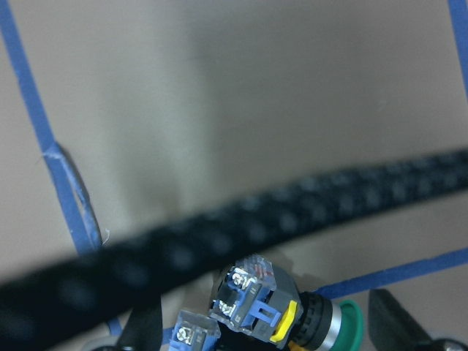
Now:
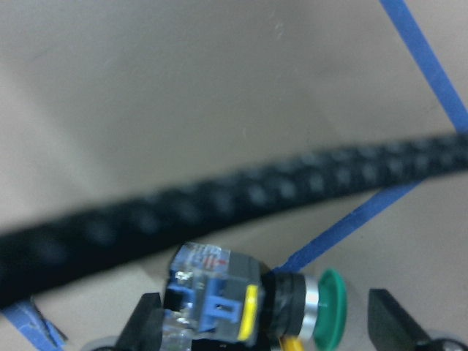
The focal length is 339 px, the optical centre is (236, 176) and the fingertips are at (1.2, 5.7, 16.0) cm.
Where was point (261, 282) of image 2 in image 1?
[300, 300]
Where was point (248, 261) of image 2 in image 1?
[290, 278]
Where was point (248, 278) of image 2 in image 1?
[291, 294]
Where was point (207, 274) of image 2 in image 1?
[260, 283]
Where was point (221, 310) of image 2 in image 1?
[262, 313]
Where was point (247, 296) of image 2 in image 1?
[288, 309]
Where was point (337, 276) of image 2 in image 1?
[359, 310]
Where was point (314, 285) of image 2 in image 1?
[339, 313]
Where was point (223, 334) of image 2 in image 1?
[258, 333]
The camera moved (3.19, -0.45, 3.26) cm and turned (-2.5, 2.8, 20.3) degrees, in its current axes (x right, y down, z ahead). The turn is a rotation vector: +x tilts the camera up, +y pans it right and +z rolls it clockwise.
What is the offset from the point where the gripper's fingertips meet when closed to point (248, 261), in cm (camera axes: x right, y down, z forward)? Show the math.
Match in image 1: (290, 278)
Lens distortion: small
Corrected for the turn = (290, 278) rotated by (2.5, -2.8, -20.3) degrees = (302, 240)
Parallax in x = 302 − 248 = 54 px
Pixels from centre = 302 − 236 = 66 px
Depth = (focal length × move right − pixels from centre × move ahead) ÷ parallax = (339 × 3.19 − 66 × 3.26) ÷ 54 = (1081.41 − 215.16) ÷ 54 = 866.25 ÷ 54 = 16.0 cm
Right of the camera = (x − centre x) × depth ÷ focal length = (248 − 236) × 16.0 ÷ 339 = 0.6 cm
Down from the camera = (y − centre y) × depth ÷ focal length = (261 − 176) × 16.0 ÷ 339 = 4.0 cm
From the fingertips = (right, down, depth) − fingertips = (0.6, 4.0, 16.0) − (1.2, 5.7, 16.0) = (-0.6, -1.7, 0.0) cm
Would closing now pinch that exact spot? maybe
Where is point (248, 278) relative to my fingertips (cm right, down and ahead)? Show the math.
Match in image 1: (291, 294)
Lens distortion: small
Corrected for the turn = (291, 294) rotated by (2.5, -2.8, -20.3) degrees = (308, 254)
Parallax in x = 308 − 248 = 60 px
Pixels from centre = 308 − 236 = 72 px
Depth = (focal length × move right − pixels from centre × move ahead) ÷ parallax = (339 × 3.19 − 72 × 3.26) ÷ 60 = (1081.41 − 234.72) ÷ 60 = 846.69 ÷ 60 = 14.1 cm
Right of the camera = (x − centre x) × depth ÷ focal length = (248 − 236) × 14.1 ÷ 339 = 0.5 cm
Down from the camera = (y − centre y) × depth ÷ focal length = (278 − 176) × 14.1 ÷ 339 = 4.2 cm
From the fingertips = (right, down, depth) − fingertips = (0.5, 4.2, 14.1) − (1.2, 5.7, 16.0) = (-0.7, -1.5, -1.9) cm
Would closing now pinch that exact spot? maybe
